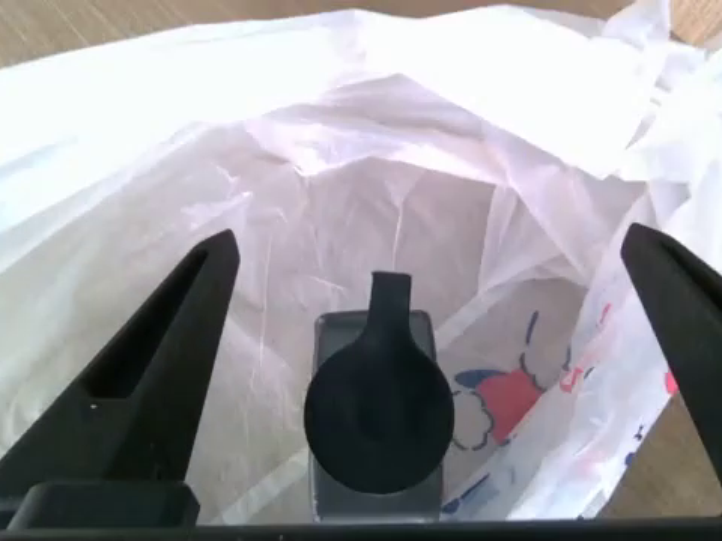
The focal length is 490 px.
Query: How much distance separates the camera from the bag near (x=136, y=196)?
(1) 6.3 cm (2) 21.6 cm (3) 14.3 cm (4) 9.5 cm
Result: 2
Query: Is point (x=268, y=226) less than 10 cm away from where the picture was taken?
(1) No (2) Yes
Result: 1
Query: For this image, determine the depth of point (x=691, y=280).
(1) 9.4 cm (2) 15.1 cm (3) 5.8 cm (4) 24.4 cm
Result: 1
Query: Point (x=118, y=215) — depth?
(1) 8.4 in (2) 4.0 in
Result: 1
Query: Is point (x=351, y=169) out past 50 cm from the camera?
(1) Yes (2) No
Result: 2
